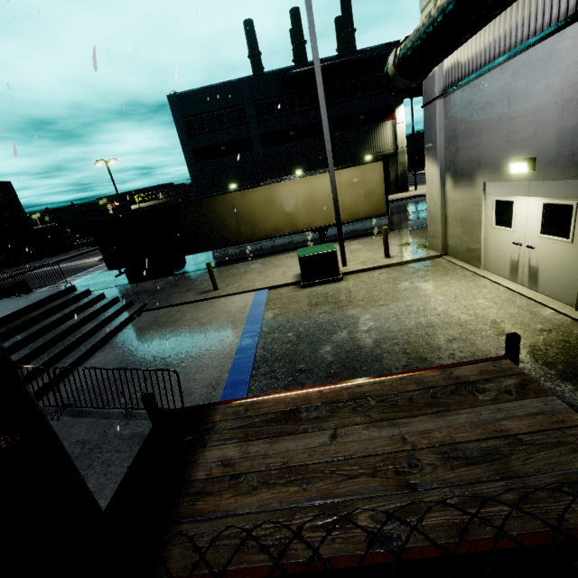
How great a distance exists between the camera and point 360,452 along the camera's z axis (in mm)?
1493

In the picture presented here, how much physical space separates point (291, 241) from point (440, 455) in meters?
19.2

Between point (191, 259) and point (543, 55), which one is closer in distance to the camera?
point (543, 55)

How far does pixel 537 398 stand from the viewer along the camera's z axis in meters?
1.58

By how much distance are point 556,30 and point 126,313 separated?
1311 cm

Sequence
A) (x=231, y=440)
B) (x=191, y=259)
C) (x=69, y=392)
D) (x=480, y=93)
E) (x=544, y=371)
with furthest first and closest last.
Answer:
(x=191, y=259) > (x=480, y=93) > (x=69, y=392) > (x=544, y=371) > (x=231, y=440)

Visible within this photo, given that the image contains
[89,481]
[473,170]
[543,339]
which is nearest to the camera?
[89,481]

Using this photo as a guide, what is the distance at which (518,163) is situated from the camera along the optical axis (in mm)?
6219

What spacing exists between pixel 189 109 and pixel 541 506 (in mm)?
38686

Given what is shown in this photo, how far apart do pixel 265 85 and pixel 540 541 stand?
37.7 m

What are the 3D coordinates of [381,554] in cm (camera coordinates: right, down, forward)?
(34, 99, 107)

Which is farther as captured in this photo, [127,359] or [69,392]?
[127,359]

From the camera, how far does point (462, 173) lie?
28.2 feet

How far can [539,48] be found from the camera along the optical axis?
5473mm

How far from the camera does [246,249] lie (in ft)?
67.8

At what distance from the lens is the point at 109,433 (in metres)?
4.71

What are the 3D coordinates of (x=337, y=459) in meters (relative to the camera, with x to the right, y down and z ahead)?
(0.25, 0.87, 1.48)

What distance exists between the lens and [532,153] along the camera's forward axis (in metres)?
6.07

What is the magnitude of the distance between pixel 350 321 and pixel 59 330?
8650 millimetres

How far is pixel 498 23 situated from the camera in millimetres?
6293

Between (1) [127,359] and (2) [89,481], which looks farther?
(1) [127,359]

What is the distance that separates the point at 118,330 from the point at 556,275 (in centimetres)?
1203

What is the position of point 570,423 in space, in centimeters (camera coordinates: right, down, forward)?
(138, 66, 142)
